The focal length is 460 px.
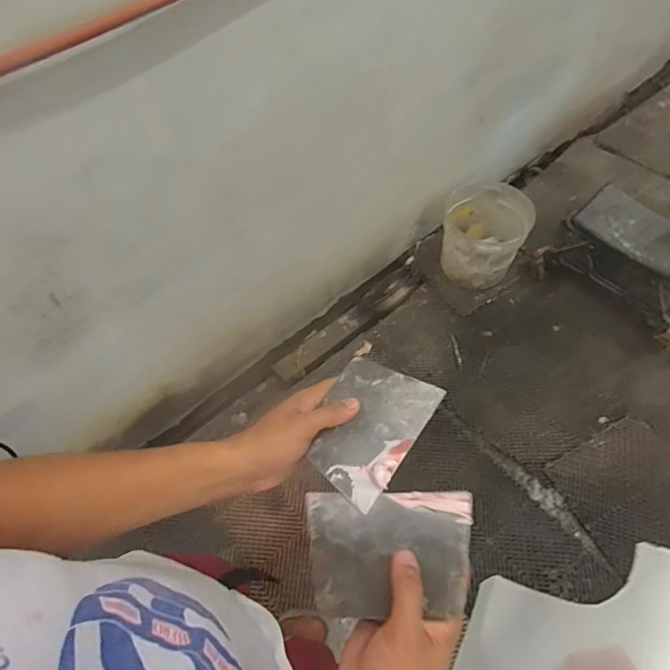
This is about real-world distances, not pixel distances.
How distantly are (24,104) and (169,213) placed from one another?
1.005 feet

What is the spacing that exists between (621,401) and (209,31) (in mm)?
1613

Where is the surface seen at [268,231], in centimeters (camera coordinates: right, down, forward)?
(-18.6, -29.1, 129.9)

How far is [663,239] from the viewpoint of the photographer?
62.11 inches

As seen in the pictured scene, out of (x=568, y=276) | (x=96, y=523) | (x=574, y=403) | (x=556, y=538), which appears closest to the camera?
(x=96, y=523)

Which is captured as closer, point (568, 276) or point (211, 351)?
point (211, 351)

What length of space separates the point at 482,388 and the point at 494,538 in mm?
493

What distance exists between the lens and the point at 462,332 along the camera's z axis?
1762 mm

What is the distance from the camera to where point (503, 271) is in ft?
5.950

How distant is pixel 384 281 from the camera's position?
1.971m

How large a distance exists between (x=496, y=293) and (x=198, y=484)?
64.63 inches

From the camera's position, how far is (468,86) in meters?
1.458

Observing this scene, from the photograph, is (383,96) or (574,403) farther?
(574,403)

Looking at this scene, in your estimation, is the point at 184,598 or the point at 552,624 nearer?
the point at 184,598

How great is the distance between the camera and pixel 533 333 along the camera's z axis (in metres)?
1.742

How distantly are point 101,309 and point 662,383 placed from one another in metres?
1.725

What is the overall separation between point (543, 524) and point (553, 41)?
160.4cm

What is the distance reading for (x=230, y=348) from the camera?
5.166 feet

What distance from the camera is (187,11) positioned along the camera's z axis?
28.80 inches

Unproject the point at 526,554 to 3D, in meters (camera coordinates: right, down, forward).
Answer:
(0.574, 0.659, 1.384)

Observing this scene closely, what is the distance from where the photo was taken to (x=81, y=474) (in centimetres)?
40.4

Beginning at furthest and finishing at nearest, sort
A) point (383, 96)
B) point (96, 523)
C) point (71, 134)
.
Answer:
point (383, 96) → point (71, 134) → point (96, 523)

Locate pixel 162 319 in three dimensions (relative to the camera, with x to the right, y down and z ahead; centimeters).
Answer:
(-43.9, -3.9, 117.2)
